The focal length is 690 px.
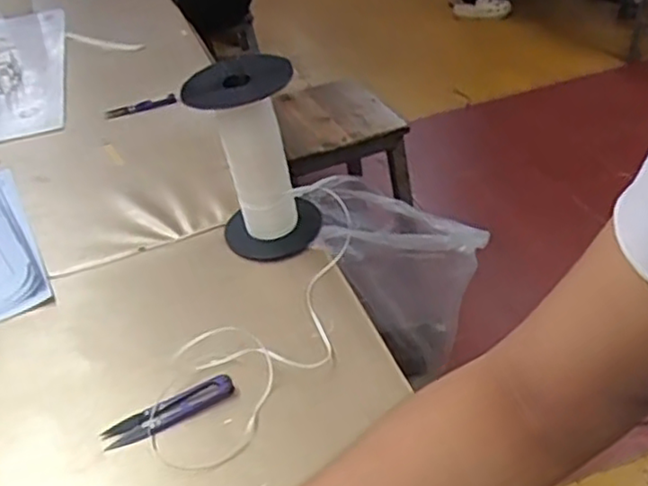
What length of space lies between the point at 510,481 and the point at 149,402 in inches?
11.03

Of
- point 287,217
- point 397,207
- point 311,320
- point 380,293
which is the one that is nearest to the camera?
point 311,320

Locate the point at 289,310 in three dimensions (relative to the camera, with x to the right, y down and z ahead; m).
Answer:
(-0.030, 0.058, 0.594)

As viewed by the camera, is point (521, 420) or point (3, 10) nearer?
point (521, 420)

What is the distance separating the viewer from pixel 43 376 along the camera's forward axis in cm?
55.7

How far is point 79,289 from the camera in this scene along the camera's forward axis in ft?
2.126

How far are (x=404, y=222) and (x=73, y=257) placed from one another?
372 mm

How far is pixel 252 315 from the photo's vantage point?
23.25 inches

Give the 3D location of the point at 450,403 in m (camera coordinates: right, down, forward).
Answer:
(0.067, 0.085, 0.366)

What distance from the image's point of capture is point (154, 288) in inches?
25.10

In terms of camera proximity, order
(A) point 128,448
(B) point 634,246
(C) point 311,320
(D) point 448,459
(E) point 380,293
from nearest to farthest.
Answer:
(B) point 634,246 → (D) point 448,459 → (A) point 128,448 → (C) point 311,320 → (E) point 380,293

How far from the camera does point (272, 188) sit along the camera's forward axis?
663 millimetres

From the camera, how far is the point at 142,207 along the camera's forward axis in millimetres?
729

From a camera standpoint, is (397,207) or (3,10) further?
(3,10)

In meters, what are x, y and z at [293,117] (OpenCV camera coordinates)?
(-0.058, -0.236, 1.289)

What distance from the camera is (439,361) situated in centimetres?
81.1

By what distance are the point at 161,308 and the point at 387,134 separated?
0.751 meters

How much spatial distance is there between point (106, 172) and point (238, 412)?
39.6cm

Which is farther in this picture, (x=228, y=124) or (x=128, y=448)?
(x=228, y=124)

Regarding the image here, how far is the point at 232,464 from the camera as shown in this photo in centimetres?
47.4

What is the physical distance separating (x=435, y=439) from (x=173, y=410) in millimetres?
233

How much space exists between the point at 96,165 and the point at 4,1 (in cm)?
74.5

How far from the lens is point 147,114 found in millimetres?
920
